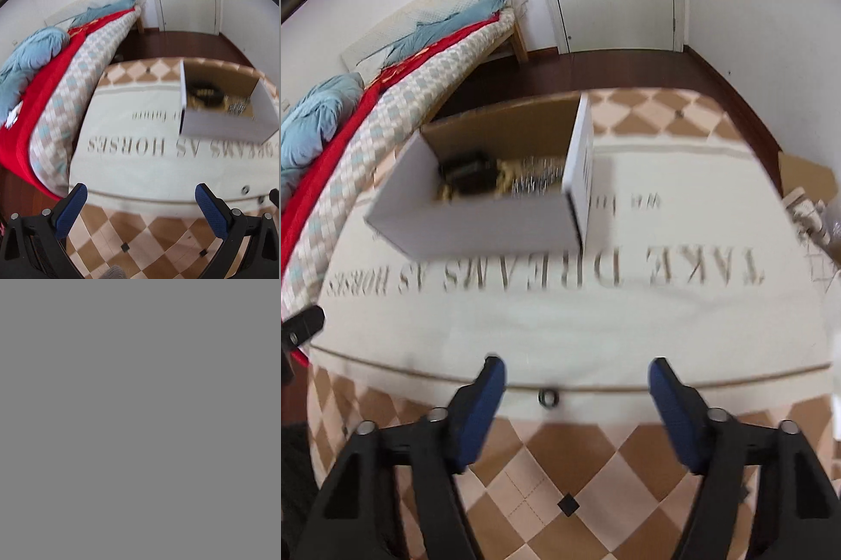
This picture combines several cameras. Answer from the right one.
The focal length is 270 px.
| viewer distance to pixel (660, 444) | 13.6cm. |
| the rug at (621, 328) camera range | 17.3cm. |
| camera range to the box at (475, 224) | 17.9cm. |
